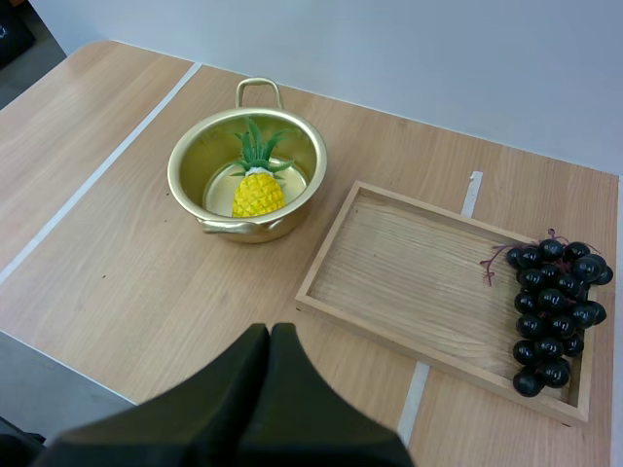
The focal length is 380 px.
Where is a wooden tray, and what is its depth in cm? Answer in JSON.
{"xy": [394, 274], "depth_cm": 38.9}
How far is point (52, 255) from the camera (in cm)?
42.4
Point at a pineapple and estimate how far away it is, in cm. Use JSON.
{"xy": [258, 197], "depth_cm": 38.4}
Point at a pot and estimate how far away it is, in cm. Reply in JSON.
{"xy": [201, 184], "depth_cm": 44.4}
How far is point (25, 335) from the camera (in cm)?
37.7
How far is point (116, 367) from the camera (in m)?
0.357
